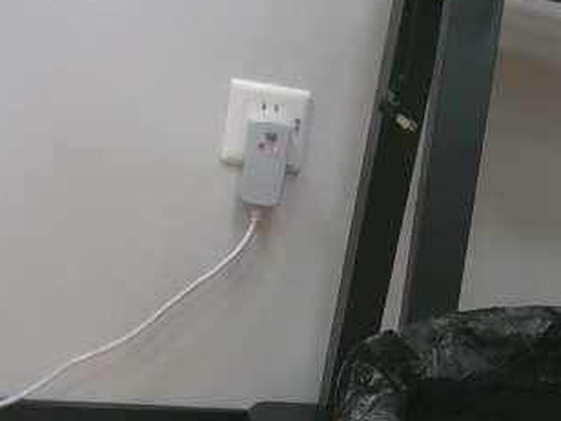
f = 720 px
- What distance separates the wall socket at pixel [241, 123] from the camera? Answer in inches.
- 29.5 inches
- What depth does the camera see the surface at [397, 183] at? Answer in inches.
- 26.4 inches
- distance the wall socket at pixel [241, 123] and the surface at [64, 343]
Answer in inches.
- 12.0 inches
